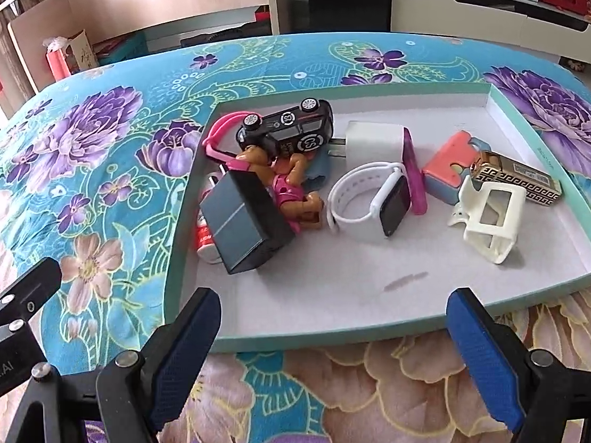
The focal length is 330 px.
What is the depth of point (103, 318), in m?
0.180
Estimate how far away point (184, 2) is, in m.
1.224
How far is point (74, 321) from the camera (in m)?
0.176
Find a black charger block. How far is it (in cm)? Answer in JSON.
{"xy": [248, 226], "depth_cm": 17.7}
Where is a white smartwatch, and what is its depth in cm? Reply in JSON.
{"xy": [387, 202], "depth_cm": 20.0}
